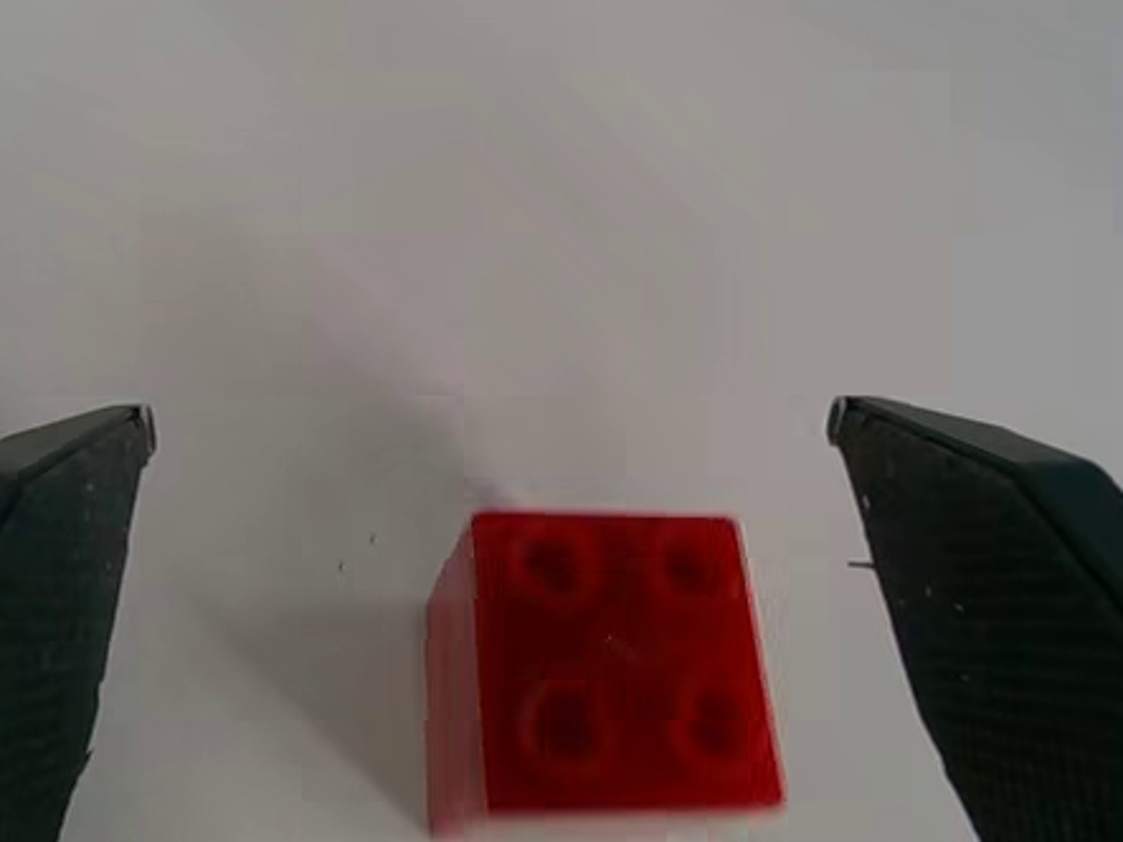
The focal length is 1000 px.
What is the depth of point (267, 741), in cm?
12.4
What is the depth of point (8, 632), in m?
0.07
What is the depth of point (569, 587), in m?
0.11
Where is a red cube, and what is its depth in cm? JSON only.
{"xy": [614, 668], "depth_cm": 10.4}
